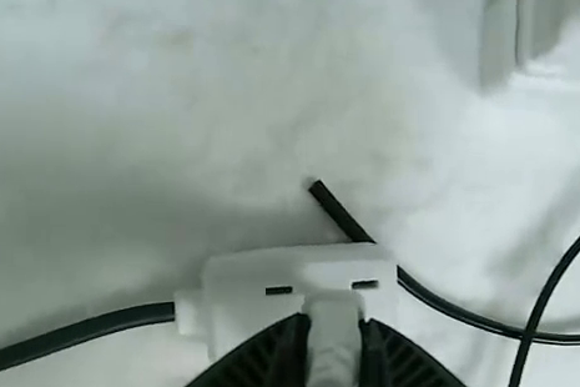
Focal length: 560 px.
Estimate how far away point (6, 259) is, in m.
0.14
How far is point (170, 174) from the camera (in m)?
0.15
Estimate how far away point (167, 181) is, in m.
0.15
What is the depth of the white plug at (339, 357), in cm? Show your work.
Real size ≈ 1.2 cm
Edge pixels: (307, 358), (361, 357)
Size in the image = √((361 - 307)² + (358 - 357)²) = 54 px
Distance from the camera = focal length × real size / size in the image = 560 × 1.2 / 54 = 12.4 cm
